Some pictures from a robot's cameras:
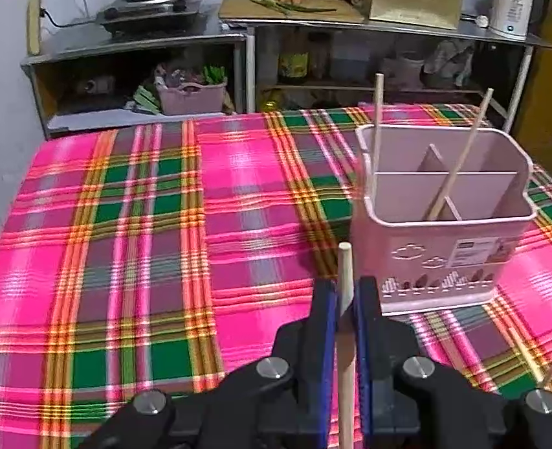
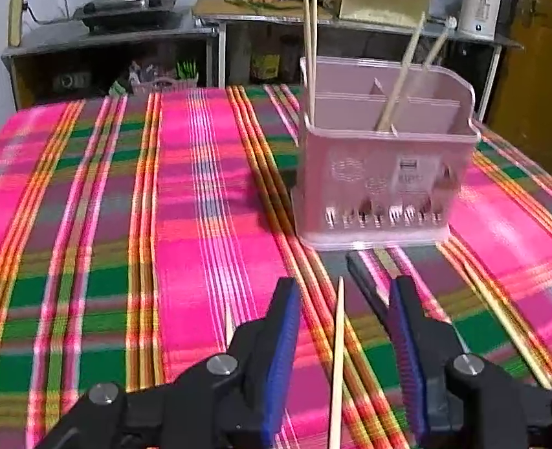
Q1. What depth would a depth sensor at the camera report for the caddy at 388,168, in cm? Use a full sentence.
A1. The caddy at 388,168 sits 30.2 centimeters from the camera.

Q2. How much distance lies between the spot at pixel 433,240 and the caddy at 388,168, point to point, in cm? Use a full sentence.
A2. The actual distance between the spot at pixel 433,240 and the caddy at 388,168 is close to 9.7 centimeters.

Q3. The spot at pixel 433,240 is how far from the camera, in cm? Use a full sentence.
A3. The spot at pixel 433,240 sits 35.2 centimeters from the camera.

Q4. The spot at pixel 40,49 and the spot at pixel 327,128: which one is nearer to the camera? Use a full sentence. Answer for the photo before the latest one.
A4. Between the spot at pixel 40,49 and the spot at pixel 327,128, the lens is nearest to the spot at pixel 327,128.

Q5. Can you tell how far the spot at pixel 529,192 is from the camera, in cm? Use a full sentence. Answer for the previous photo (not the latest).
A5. The spot at pixel 529,192 sits 47.1 centimeters from the camera.

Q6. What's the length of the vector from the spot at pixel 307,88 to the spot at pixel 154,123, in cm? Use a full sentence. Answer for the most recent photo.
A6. In the real scene, the spot at pixel 307,88 and the spot at pixel 154,123 are separated by 30.1 centimeters, point to point.

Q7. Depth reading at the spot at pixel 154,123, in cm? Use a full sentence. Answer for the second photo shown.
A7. The picture puts the spot at pixel 154,123 at a depth of 52.4 centimeters.

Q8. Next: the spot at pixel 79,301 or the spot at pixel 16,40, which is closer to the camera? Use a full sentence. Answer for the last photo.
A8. Of the spot at pixel 79,301 and the spot at pixel 16,40, the lower depth value goes to the spot at pixel 79,301.

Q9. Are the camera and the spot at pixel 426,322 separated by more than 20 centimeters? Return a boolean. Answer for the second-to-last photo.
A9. True

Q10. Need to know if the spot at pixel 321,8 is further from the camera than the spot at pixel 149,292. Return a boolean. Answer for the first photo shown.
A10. True

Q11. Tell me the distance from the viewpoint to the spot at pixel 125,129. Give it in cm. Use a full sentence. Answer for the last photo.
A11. By my estimate, the spot at pixel 125,129 is 51.1 centimeters from the camera.

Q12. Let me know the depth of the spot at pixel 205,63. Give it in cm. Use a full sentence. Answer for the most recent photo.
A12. Relative to the camera, the spot at pixel 205,63 sits at a depth of 120.0 centimeters.

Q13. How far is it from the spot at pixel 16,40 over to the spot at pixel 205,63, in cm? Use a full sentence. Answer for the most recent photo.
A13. The estimated distance from the spot at pixel 205,63 to the spot at pixel 16,40 is 66.8 centimeters.

